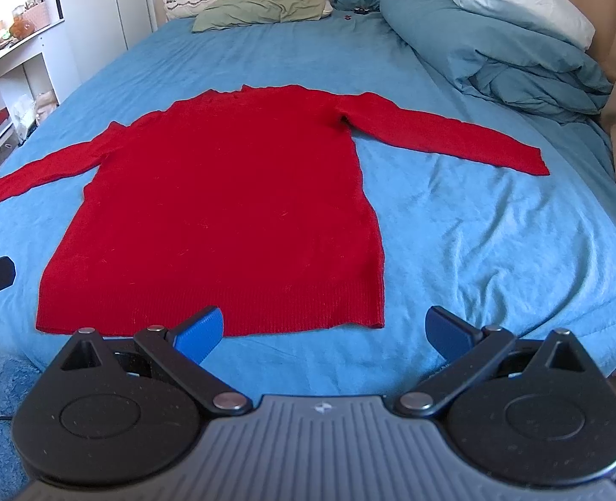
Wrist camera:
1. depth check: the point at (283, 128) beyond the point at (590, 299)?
Yes
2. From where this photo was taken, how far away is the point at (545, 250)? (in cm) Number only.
32.6
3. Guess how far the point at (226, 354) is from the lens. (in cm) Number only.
27.2
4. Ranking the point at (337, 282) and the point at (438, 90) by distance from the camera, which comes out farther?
point at (438, 90)
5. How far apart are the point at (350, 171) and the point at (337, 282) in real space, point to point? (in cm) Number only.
18.5
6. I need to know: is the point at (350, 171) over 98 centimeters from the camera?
No
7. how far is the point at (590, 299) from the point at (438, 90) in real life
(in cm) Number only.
54.4
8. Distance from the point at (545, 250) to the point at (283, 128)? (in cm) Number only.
44.8
